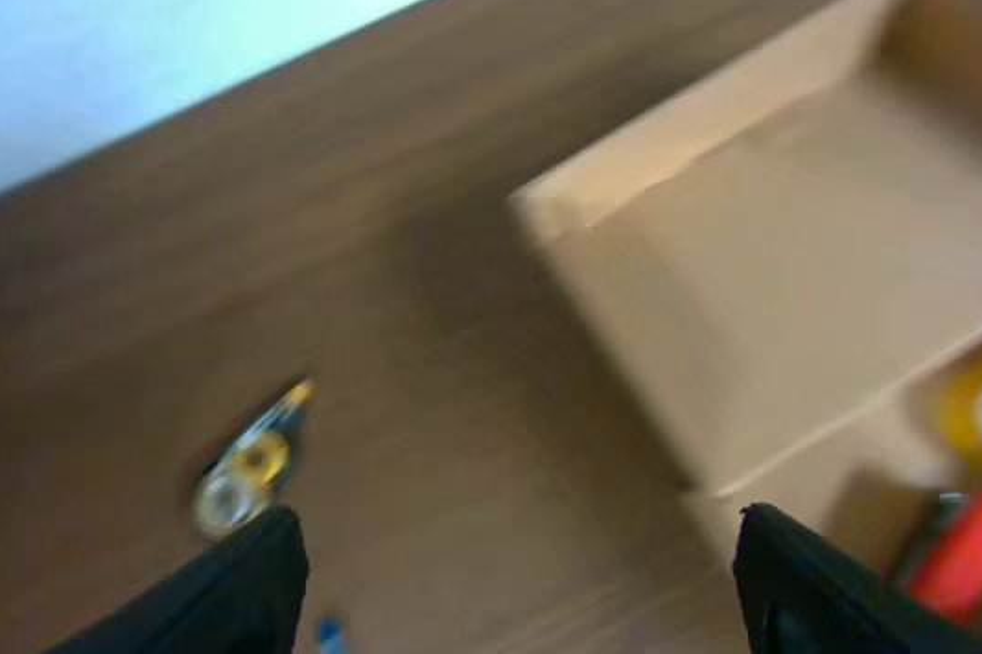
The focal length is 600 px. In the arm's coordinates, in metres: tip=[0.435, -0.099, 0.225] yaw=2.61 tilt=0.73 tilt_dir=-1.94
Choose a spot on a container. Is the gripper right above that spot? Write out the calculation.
Container: at (769, 306)
Where the gripper would land: (587, 500)
Error right in the picture ≈ 0.079 m
Error up in the picture ≈ 0.078 m
Picture right, in the arm's axes = (cos(yaw), sin(yaw)) = (cos(2.61), sin(2.61)) = (-0.862, 0.507)
Picture up, in the arm's axes = (-sin(yaw), cos(yaw)) = (-0.507, -0.862)
Move = error right × picture right + error up × picture up = 0.079 × (-0.862, 0.507) + 0.078 × (-0.507, -0.862) = (-0.108, -0.027) m
Goal = tip + move = (0.435, -0.099) + (-0.108, -0.027) = (0.327, -0.126) m
Distance to move = √((-0.108)² + (-0.027)²) = 0.111 m
Lined up (within 0.02 m)? 0.111 ≥ 0.02, so no
